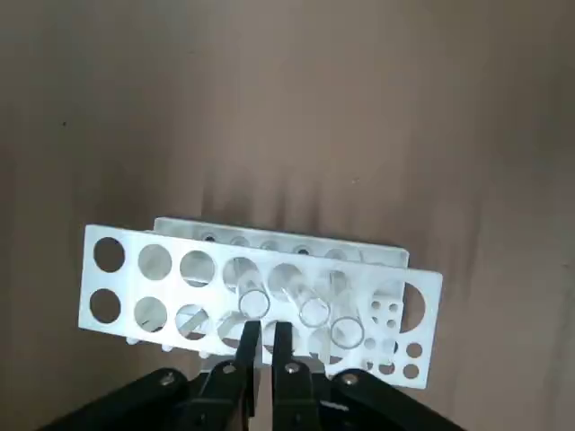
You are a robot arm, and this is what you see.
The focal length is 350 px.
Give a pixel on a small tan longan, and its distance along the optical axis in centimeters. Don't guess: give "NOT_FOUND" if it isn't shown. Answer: NOT_FOUND
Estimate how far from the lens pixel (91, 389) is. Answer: 33.5 cm
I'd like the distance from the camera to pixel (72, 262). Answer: 33.0 cm
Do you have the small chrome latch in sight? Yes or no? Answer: no
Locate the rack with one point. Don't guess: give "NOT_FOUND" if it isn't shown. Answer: (180, 270)
